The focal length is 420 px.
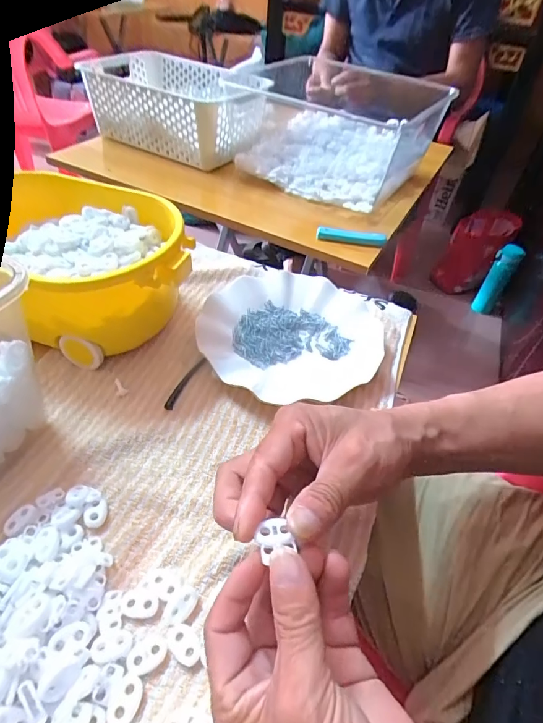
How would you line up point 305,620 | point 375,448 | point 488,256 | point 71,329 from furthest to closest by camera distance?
point 488,256 → point 71,329 → point 375,448 → point 305,620

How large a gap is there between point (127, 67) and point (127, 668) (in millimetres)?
954

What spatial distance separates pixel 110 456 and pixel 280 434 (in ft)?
0.513

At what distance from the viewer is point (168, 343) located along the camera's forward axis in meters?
0.418

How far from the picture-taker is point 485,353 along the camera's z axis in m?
1.295

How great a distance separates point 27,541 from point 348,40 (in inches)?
56.30

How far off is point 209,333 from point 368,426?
7.94 inches

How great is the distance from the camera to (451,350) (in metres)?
1.304

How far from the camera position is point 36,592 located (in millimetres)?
244

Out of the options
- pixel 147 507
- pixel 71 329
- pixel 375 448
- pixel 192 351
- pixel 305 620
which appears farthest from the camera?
pixel 192 351

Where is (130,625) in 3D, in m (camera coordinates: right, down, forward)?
(-0.085, 0.159, 0.251)

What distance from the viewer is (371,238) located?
1.968 ft

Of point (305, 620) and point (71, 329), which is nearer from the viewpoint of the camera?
point (305, 620)

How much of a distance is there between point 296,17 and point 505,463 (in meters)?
1.674

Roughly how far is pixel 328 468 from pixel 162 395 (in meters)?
0.191

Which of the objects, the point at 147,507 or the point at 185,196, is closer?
the point at 147,507

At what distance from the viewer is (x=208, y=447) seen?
340 mm

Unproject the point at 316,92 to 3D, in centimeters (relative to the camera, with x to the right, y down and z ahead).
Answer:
(11.3, -68.0, 105.0)

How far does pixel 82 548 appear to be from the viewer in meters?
0.276

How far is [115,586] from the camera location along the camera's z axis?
26.5 centimetres

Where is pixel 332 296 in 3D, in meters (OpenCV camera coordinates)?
(0.069, -0.074, 0.472)

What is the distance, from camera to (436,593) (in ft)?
1.207

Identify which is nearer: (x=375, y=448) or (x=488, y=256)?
(x=375, y=448)
